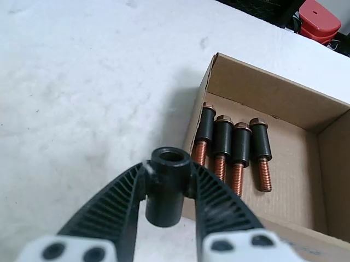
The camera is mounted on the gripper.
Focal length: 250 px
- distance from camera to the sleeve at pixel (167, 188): 12.2 cm
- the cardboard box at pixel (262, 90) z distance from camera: 25.6 cm
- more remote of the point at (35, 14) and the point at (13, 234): The point at (35, 14)
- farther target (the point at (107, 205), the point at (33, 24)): The point at (33, 24)
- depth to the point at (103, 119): 22.5 cm
